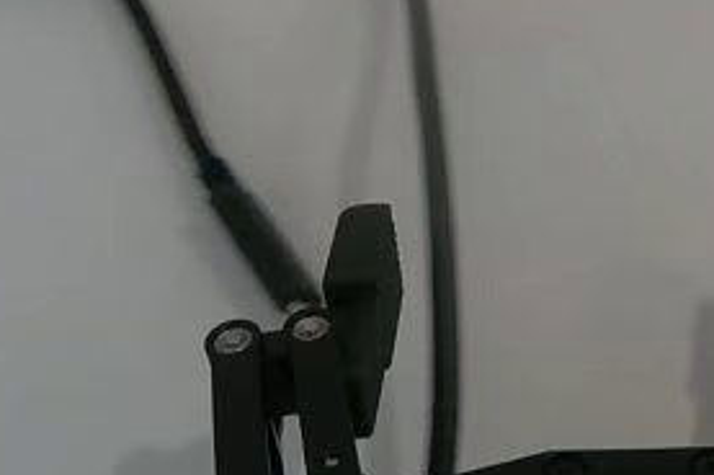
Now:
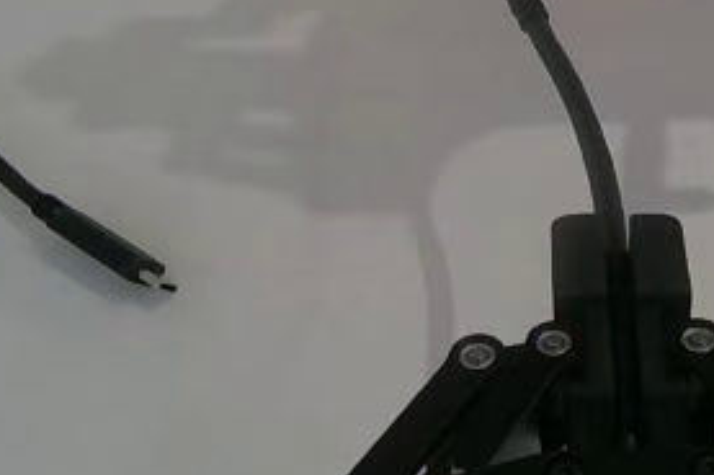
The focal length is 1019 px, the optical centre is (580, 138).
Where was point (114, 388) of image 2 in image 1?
hidden
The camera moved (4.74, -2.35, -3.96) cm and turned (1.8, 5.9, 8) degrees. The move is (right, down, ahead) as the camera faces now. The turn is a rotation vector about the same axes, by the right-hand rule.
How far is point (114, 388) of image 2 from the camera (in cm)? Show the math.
In image 1: hidden, so can't triangulate
Depth by eye ~ 23.8 cm
